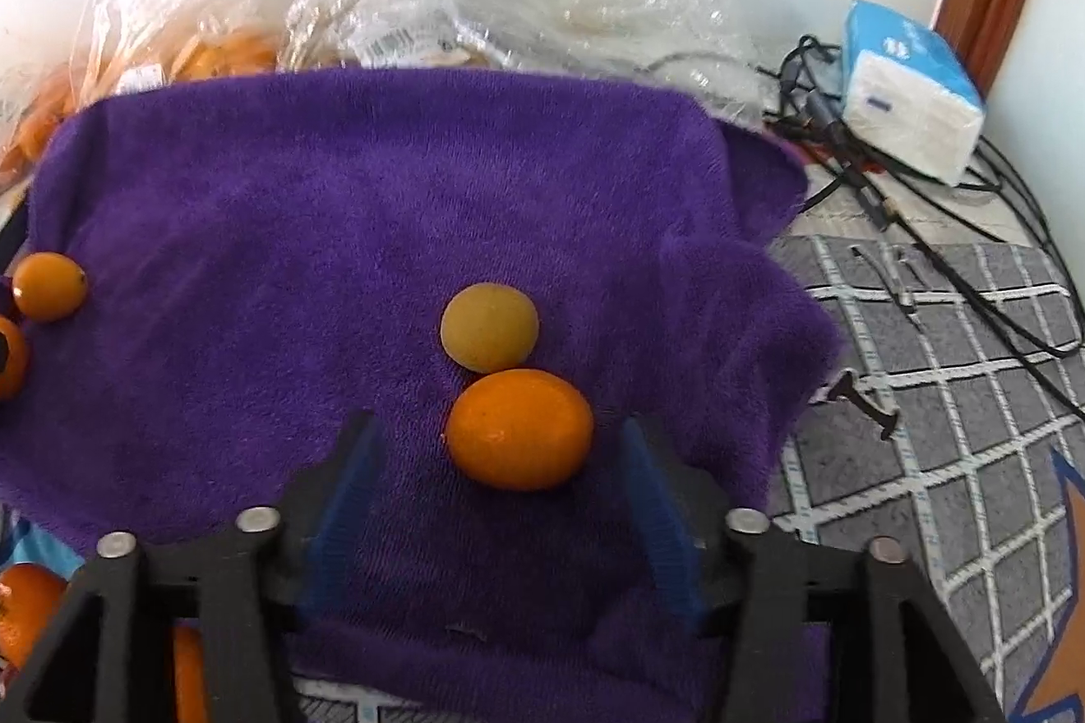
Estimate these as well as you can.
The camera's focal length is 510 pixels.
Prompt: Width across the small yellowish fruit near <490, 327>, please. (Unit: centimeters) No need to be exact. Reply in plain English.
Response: A gripper closing on the small yellowish fruit near <490, 327> needs an opening of about 3 centimeters.

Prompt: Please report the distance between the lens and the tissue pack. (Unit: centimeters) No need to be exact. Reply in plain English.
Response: Seen from the camera, the tissue pack lies at a depth of 19 centimeters.

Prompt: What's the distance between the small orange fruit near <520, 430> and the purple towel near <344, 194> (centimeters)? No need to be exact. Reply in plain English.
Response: distance from the small orange fruit near <520, 430> to the purple towel is roughly 13 centimeters

